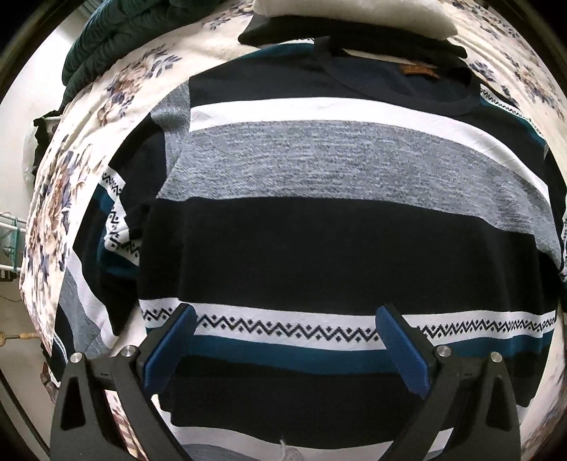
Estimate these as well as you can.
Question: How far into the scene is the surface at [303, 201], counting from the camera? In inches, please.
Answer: I'd estimate 5.8in.

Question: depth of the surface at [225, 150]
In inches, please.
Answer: Maybe 6.5in.

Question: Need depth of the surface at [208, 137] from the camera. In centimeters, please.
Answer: It's about 17.0cm away.

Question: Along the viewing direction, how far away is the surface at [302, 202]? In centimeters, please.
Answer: Approximately 14.6cm.

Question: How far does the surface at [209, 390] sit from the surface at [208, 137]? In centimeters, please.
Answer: About 20.7cm apart.

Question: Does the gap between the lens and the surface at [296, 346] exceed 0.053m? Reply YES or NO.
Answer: YES

